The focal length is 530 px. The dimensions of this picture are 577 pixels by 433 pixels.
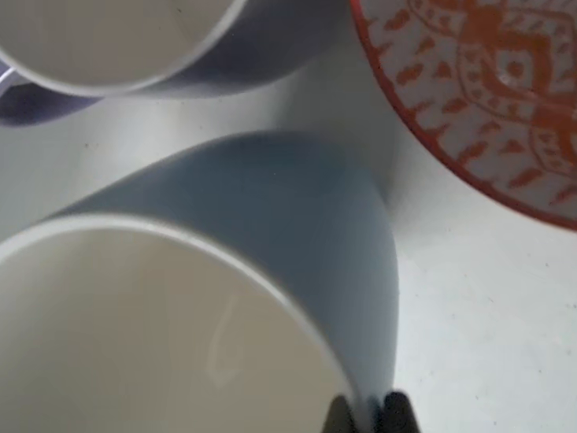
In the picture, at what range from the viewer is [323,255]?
0.107m

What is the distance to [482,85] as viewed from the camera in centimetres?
13.0

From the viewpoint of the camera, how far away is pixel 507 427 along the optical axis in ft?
0.639

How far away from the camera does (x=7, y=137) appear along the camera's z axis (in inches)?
7.45

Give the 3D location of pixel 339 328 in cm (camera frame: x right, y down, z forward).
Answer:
(0.9, 1.7, 9.5)

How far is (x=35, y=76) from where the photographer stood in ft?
0.422

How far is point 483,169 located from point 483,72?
35 millimetres

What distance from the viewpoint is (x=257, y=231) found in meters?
0.099

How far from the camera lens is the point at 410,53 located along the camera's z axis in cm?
11.9

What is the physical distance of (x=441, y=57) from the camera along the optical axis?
0.127m

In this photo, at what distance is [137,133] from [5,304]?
0.390 feet

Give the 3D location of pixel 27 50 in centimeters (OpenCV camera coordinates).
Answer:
(-6.2, -3.9, 13.5)

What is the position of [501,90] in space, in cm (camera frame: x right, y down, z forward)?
(5.6, -3.1, 13.1)

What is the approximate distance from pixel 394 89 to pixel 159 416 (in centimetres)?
10.2

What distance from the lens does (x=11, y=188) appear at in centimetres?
19.7

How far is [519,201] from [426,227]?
87 millimetres
